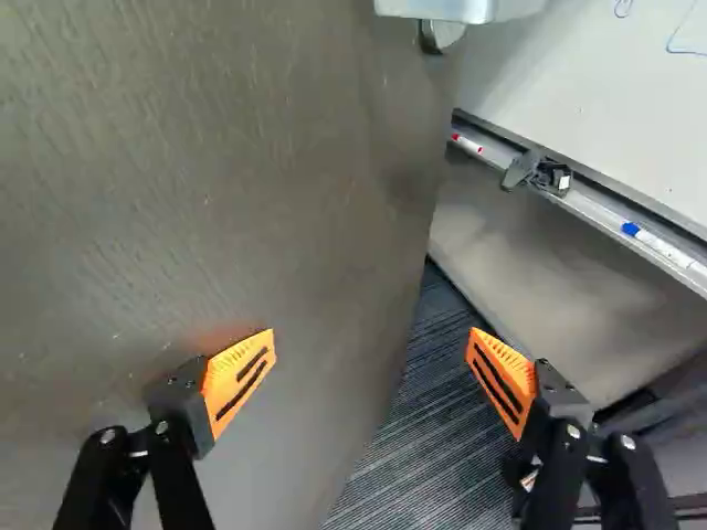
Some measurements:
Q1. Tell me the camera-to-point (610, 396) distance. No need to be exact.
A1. Around 77 cm.

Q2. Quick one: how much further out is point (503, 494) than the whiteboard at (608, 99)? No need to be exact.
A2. Just about 28 cm.

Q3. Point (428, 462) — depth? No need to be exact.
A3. I'd say 81 cm.

